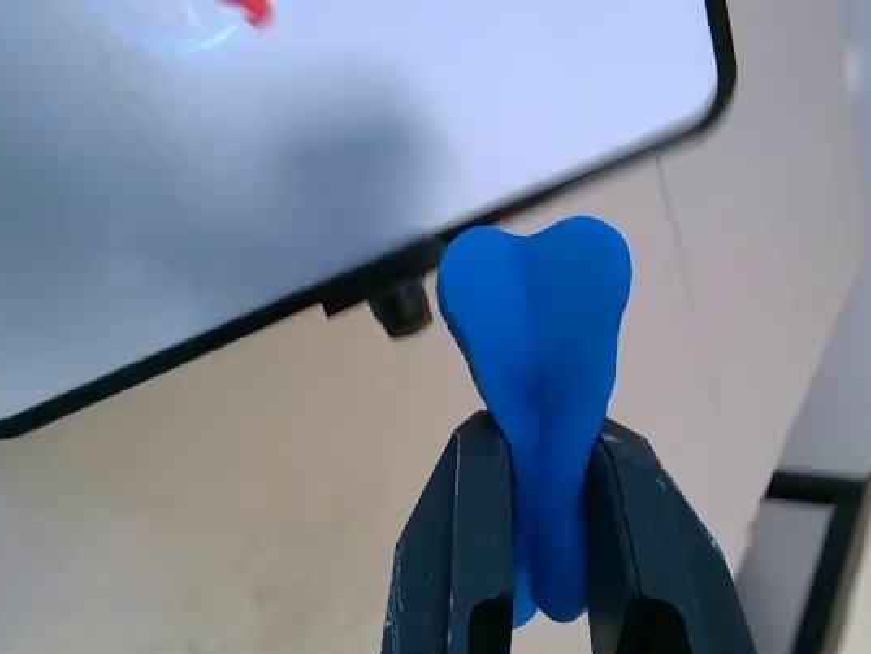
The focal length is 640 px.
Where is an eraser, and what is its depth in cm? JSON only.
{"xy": [537, 374], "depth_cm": 10.5}
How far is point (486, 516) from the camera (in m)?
0.087
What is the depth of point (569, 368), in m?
0.105
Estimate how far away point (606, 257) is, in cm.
10.3
